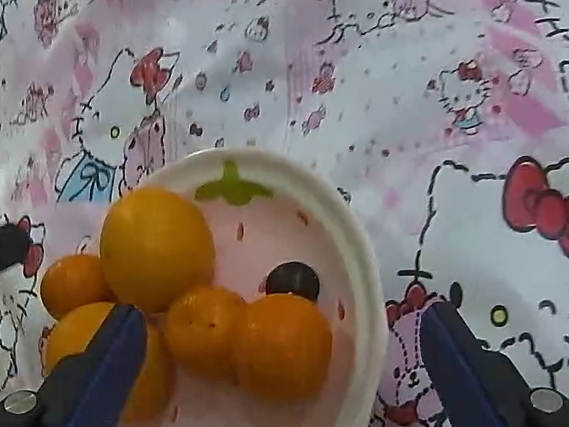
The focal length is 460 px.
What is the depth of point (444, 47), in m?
0.217
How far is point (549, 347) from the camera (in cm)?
13.6
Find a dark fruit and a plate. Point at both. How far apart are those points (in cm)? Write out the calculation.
Dark fruit: pixel (293, 280), depth ≈ 20.0 cm
Plate: pixel (362, 247), depth ≈ 17.9 cm
Difference in the image plane ≈ 3.2 cm
Depth difference = 20.0 - 17.9 = 2.1 cm
Distance = √(difference in the image plane² + depth difference²) = √(3.2² + 2.1²) = 3.8 cm
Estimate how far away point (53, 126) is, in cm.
34.7
